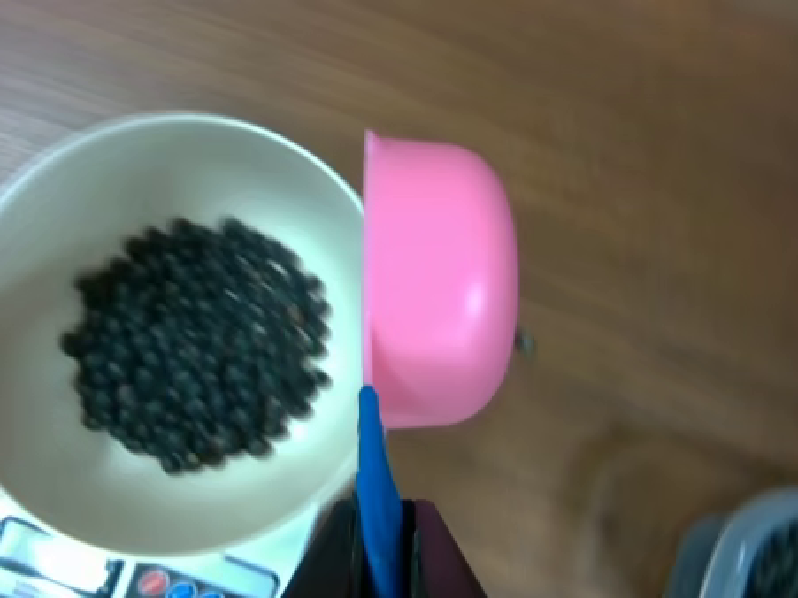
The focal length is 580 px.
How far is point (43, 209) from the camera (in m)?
0.226
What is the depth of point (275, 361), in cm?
26.8
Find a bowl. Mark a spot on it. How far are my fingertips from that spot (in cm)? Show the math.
Where the fingertips would meet: at (385, 528), depth ~ 9.5 cm
Bowl: at (151, 168), depth ~ 24.2 cm
Forward = object depth - fingertip depth = 24.2 - 9.5 = 14.7 cm
Right of the fingertips ~ -9.9 cm
Down from the fingertips ~ -9.8 cm
Distance = sqrt(forward**2 + right**2 + down**2) = sqrt(14.7**2 + (-9.9)**2 + (-9.8)**2) = 20.3 cm
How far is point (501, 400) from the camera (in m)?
0.319
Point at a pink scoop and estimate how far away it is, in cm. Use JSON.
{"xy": [441, 253], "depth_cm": 11.7}
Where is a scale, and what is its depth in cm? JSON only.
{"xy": [45, 581], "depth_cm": 27.1}
